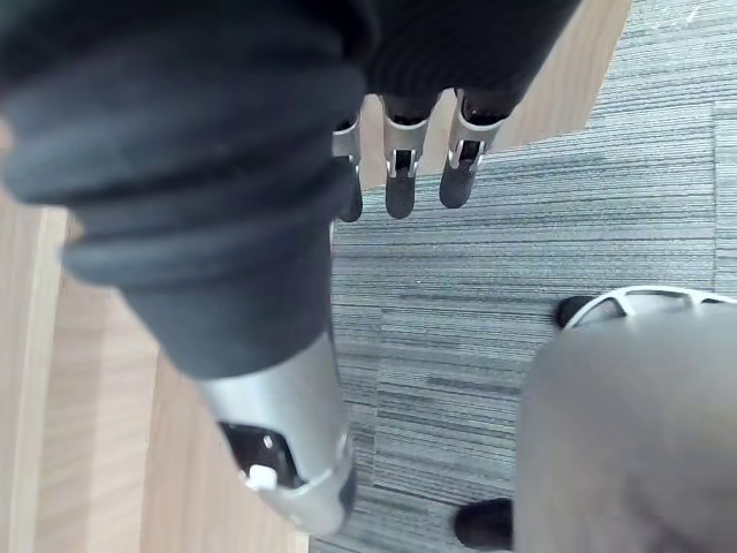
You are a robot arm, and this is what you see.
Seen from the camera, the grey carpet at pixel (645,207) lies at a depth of 0.501 m.
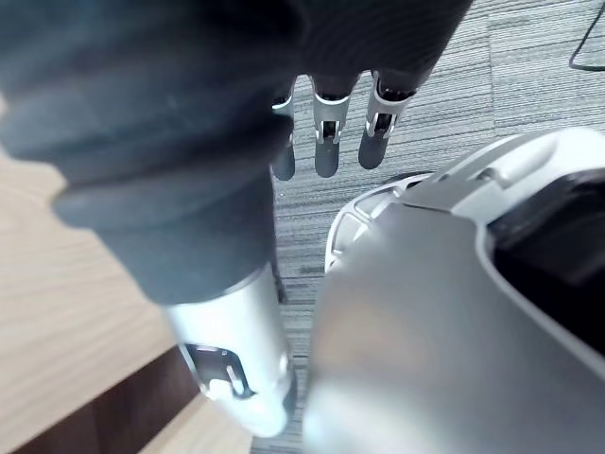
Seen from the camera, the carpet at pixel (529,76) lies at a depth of 0.483 m.
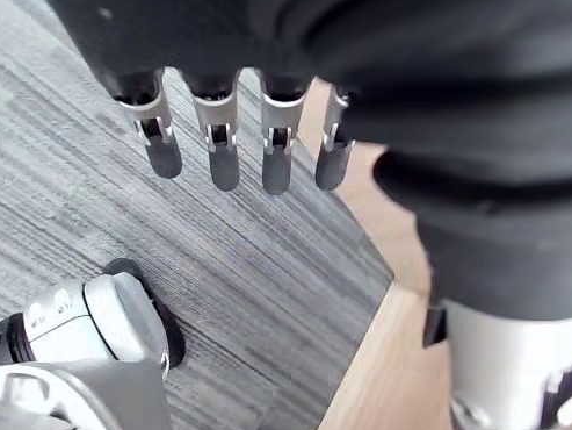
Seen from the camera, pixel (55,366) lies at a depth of 0.189 m.
